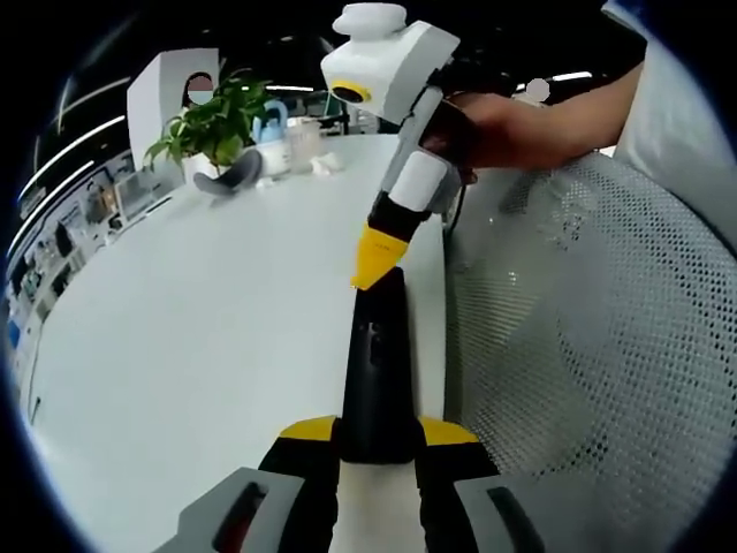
**Question:** Say which is nearer to the lens: the surface at (473, 220) or the surface at (233, 415).
**Answer:** The surface at (233, 415).

**Question:** What distance separates the surface at (424, 105) from the camera? Roughly is fine.
**Answer:** 9 centimetres.

**Question:** How much deeper does the surface at (209, 293) sit in the image than the surface at (340, 381)? Roughly is fine.
**Answer:** 6 centimetres.

